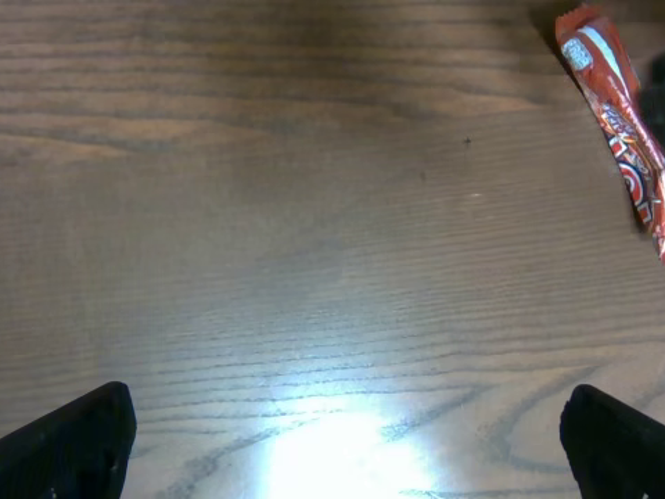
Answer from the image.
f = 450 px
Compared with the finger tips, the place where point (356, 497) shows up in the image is lower.
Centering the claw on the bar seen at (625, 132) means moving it 19.0 cm to the right and 1.1 cm up.
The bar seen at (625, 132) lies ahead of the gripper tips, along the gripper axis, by 23.8 cm.
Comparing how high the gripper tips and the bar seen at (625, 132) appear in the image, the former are lower.
